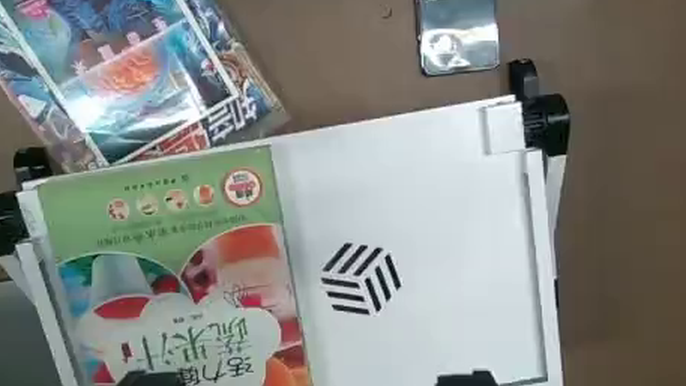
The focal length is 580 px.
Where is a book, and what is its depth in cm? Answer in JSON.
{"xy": [168, 250], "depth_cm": 44.6}
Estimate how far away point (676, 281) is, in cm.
61.6
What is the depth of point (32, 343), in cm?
60.0
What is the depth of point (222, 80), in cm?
54.4
